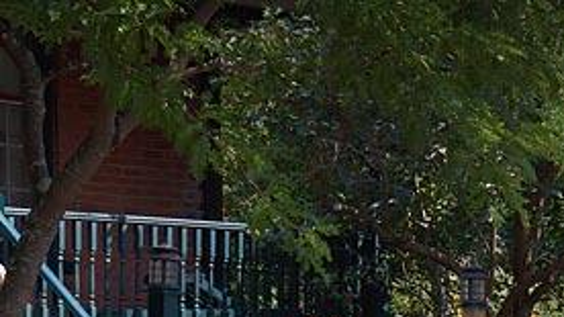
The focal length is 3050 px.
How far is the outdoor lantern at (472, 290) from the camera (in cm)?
1900.2
